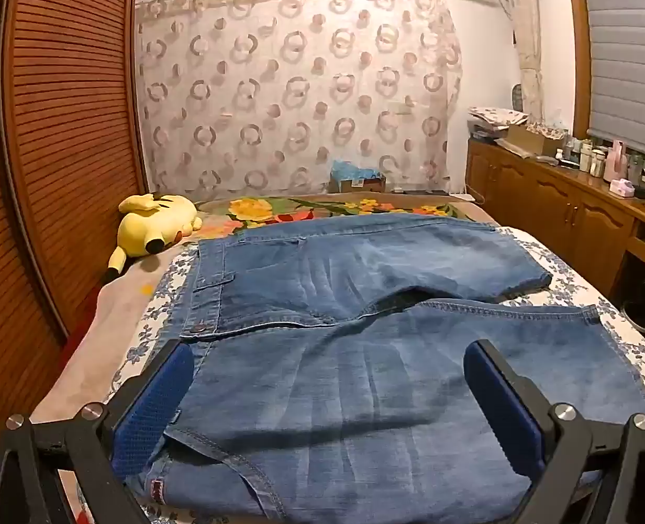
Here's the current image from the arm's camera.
> Which object lies further away from the lens, point column 249, row 84 or point column 276, row 192?
(a) point column 276, row 192
(b) point column 249, row 84
(a)
> farther from camera: point column 411, row 127 or point column 409, row 513?
(a) point column 411, row 127
(b) point column 409, row 513
(a)
> Guess how far point column 419, row 35 is from the lens.
(a) 350 cm
(b) 169 cm
(c) 727 cm
(d) 82 cm
(b)
> What distance separates point column 389, row 279 from the camera?
(a) 37 cm
(b) 4 cm
(c) 18 cm
(d) 9 cm
(a)
